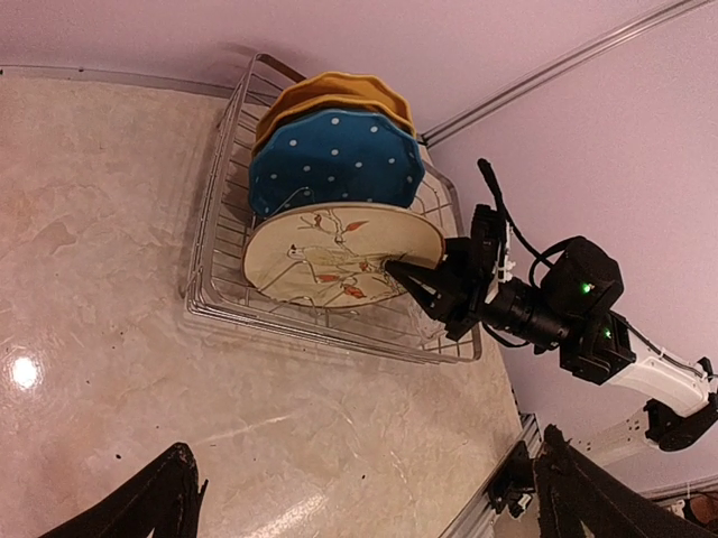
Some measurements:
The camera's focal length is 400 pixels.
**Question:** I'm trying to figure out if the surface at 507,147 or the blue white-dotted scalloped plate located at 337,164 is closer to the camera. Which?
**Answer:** The blue white-dotted scalloped plate located at 337,164

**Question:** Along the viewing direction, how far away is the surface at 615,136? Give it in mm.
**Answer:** Roughly 686 mm

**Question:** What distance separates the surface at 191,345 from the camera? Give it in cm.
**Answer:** Roughly 35.6 cm

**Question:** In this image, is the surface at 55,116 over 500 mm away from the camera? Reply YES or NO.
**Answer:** NO

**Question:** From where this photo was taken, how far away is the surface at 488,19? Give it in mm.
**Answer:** Roughly 532 mm

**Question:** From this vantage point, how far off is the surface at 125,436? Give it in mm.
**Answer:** Roughly 278 mm

